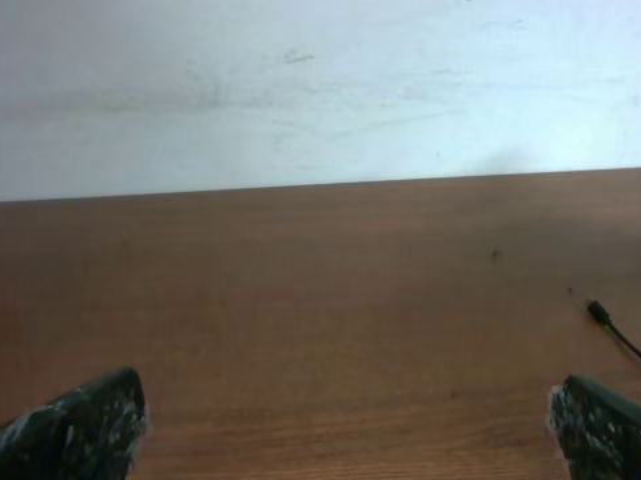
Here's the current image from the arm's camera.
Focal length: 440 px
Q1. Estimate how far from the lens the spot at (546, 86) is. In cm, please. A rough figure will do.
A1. 55

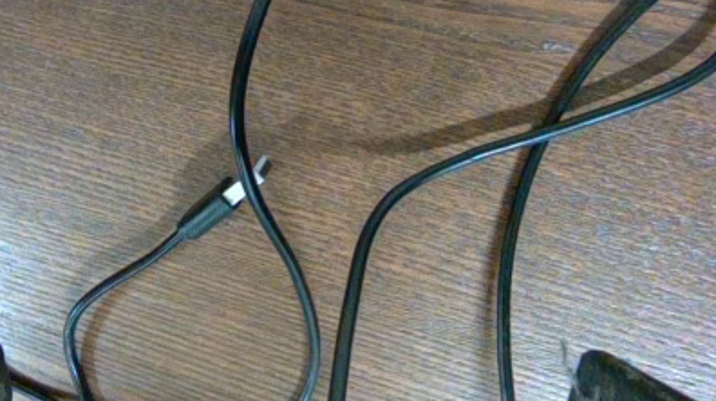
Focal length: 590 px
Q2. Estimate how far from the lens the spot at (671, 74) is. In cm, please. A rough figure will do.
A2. 15

